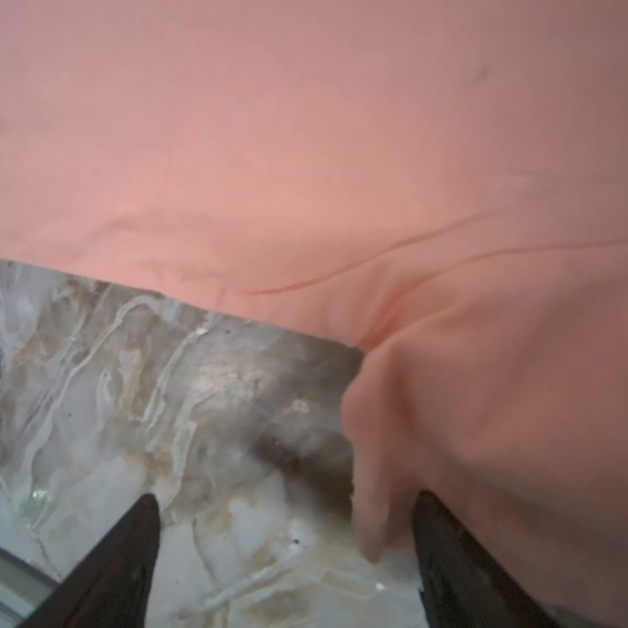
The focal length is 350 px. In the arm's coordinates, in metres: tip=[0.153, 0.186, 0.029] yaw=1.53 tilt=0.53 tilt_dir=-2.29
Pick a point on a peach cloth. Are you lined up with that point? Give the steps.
Peach cloth: at (491, 190)
Going straight down, the gripper lands at: (303, 478)
Offset right in the image ≈ 0.045 m
Offset up in the image ≈ 0.078 m
Image right, in the arm's axes = (cos(yaw), sin(yaw)) = (cos(1.53), sin(1.53)) = (0.041, 0.999)
Image up, in the arm's axes = (-sin(yaw), cos(yaw)) = (-0.999, 0.041)
Move = offset right × image right + offset up × image up = 0.045 × (0.041, 0.999) + 0.078 × (-0.999, 0.041) = (-0.076, 0.048) m
New position = tip + move = (0.153, 0.186) + (-0.076, 0.048) = (0.077, 0.234) m
Distance to move = √((-0.076)² + 0.048²) = 0.090 m
Lined up (within 0.02 m)? 0.090 ≥ 0.02, so no
